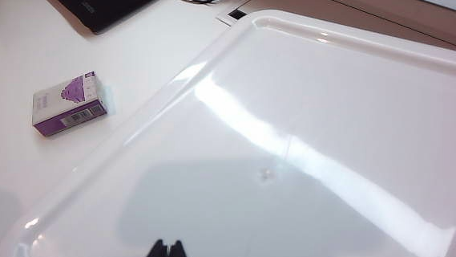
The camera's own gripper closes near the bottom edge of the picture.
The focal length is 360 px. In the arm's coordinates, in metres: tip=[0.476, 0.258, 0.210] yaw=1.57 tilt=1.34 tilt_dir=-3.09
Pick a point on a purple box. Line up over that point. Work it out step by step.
Purple box: at (63, 106)
Where the gripper would land: below the image
Error right in the image ≈ -0.182 m
Error up in the image ≈ 0.240 m
Image right, in the arm's axes = (cos(yaw), sin(yaw)) = (cos(1.57), sin(1.57)) = (0.001, 1.000)
Image up, in the arm's axes = (-sin(yaw), cos(yaw)) = (-1.000, 0.001)
Move = error right × image right + error up × image up = -0.182 × (0.001, 1.000) + 0.240 × (-1.000, 0.001) = (-0.240, -0.182) m
New position = tip + move = (0.476, 0.258) + (-0.240, -0.182) = (0.236, 0.076) m
Length of the move = √((-0.240)² + (-0.182)²) = 0.301 m
Lined up before moving (within 0.02 m)? 0.301 ≥ 0.02, so no
